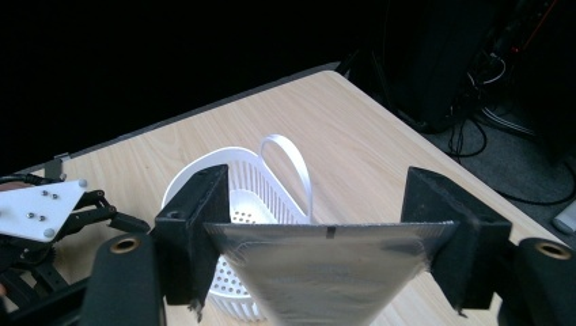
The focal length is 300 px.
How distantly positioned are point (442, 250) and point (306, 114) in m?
0.456

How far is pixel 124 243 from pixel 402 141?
1.551 ft

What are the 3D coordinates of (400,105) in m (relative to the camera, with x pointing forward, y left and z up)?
(1.518, -0.579, 0.297)

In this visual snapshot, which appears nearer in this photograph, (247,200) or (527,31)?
(247,200)

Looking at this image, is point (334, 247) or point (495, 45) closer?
point (334, 247)

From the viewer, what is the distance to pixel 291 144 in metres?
0.246

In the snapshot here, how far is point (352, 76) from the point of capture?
1505 mm

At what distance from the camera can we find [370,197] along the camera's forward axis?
1.328ft

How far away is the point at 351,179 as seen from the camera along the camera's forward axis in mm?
425

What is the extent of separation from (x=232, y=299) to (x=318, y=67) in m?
1.377

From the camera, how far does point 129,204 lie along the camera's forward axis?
390 mm

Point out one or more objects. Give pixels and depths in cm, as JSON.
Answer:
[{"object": "silvery pouch", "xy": [333, 272], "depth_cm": 7.2}]

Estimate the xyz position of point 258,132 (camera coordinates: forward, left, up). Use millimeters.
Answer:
(487, 47, 50)

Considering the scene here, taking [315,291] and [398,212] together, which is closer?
[315,291]

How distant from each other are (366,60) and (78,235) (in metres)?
1.381

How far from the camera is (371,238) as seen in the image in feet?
0.214

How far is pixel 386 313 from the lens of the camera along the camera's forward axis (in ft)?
1.007

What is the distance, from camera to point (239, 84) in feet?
4.143
